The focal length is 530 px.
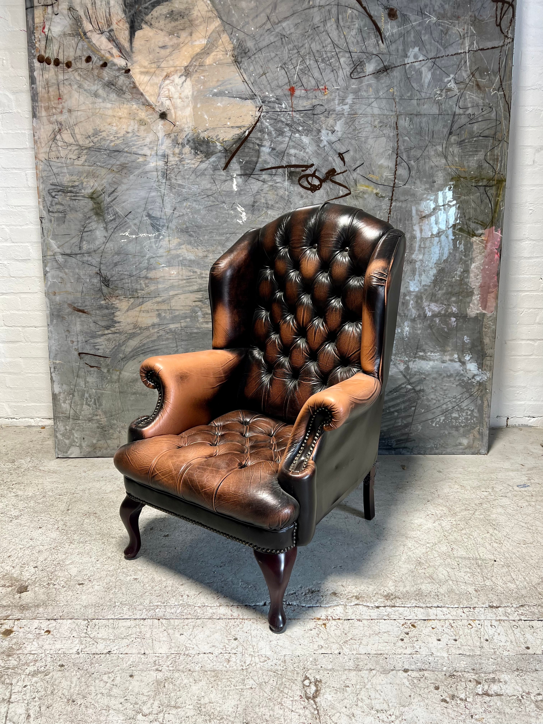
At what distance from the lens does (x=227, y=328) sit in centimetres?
202

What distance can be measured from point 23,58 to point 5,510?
2.11 meters

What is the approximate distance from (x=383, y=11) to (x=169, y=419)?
1.95 metres

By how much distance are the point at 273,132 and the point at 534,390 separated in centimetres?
191

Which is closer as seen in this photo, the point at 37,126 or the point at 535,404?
the point at 37,126

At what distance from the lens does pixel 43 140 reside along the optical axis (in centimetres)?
238

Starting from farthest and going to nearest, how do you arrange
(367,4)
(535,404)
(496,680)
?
1. (535,404)
2. (367,4)
3. (496,680)

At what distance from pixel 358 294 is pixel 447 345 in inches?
36.6

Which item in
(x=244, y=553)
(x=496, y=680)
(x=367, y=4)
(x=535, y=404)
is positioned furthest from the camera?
(x=535, y=404)

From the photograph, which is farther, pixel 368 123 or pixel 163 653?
pixel 368 123

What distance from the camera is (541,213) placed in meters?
2.62

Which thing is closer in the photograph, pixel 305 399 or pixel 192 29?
pixel 305 399

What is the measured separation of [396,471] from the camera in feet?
8.09

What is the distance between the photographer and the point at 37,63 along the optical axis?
2322mm

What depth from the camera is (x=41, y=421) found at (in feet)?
9.78

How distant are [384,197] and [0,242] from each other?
195 centimetres

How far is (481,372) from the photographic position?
8.33 feet

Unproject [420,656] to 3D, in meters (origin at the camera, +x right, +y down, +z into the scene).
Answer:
(0.39, 0.76, 1.37)

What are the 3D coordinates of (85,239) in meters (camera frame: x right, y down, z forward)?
(-0.86, -0.57, 2.45)

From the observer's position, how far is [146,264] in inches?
97.3

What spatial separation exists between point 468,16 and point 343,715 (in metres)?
2.60

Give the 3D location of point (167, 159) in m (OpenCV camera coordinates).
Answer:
(-0.47, -0.91, 2.38)

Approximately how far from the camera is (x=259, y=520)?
136 cm
